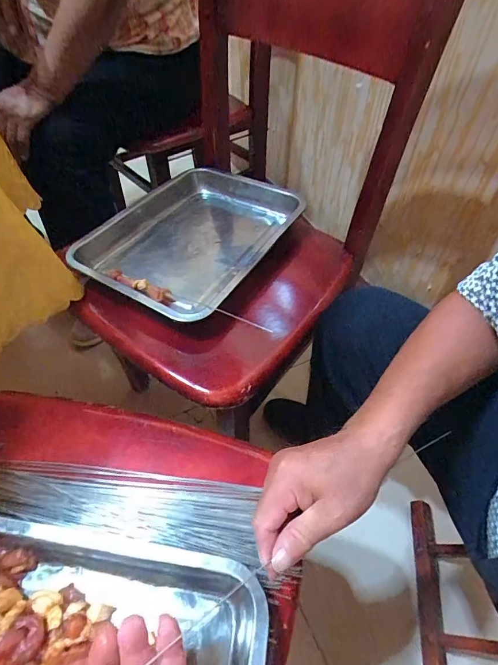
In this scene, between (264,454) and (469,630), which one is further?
(469,630)

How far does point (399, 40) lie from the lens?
474mm

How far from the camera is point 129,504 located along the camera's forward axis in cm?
37.1

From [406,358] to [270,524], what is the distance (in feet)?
0.64

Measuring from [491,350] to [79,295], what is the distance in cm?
52.5

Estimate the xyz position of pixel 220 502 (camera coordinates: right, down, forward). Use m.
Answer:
(-0.028, 0.172, 0.369)

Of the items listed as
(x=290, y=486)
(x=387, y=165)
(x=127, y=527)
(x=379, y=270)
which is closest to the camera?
(x=290, y=486)

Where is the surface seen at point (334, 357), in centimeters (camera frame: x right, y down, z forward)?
(12.2, 3.6, 52.1)

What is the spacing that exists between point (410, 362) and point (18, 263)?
46.7cm

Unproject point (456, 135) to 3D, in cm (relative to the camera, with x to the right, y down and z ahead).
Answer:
(38.9, -36.7, 69.8)

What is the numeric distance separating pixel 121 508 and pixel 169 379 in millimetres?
166

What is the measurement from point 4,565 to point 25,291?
1.033 feet

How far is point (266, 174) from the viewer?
138.8 centimetres

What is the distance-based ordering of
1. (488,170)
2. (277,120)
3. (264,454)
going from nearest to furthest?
(264,454)
(488,170)
(277,120)

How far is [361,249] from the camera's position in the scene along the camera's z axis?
66.7 centimetres

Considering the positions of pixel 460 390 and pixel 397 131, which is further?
pixel 397 131

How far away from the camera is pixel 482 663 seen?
0.59 m

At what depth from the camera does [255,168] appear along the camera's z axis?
1330mm

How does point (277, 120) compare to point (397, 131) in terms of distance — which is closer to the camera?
point (397, 131)

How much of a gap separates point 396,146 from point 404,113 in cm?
4.6

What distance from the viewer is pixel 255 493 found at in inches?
14.74

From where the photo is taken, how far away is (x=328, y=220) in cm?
117.2

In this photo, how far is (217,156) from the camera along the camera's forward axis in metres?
1.12
